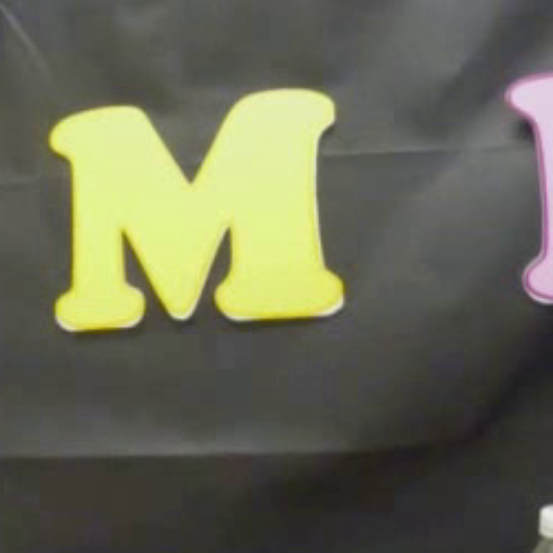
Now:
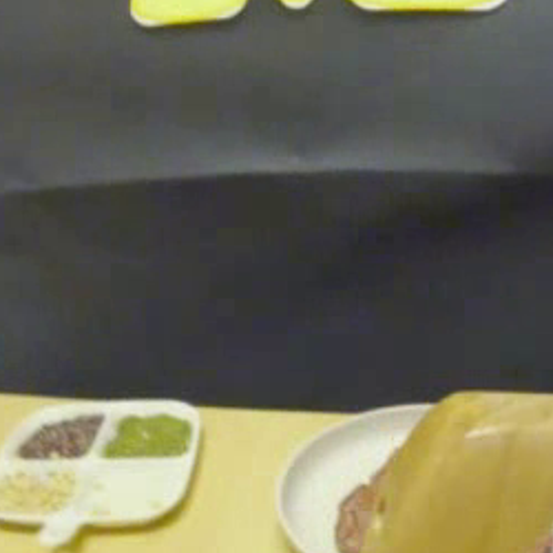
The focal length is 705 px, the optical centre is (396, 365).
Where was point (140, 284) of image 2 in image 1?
[84, 527]
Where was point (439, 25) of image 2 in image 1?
[293, 328]
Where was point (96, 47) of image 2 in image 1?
[33, 339]
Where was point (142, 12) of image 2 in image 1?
[65, 318]
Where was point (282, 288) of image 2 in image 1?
[189, 533]
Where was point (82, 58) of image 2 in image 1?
[23, 348]
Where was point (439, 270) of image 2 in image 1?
[304, 518]
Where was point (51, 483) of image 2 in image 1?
out of view
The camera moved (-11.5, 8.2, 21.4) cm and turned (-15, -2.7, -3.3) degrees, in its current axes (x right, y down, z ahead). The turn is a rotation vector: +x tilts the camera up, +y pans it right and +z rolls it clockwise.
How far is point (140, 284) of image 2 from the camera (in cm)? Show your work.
Same point in image 1: (84, 527)
Lens distortion: too large to triangulate
Depth by eye ≈ 65.5 cm
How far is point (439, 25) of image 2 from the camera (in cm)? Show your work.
Same point in image 1: (293, 328)
Lens distortion: too large to triangulate
Depth by eye ≈ 56.1 cm
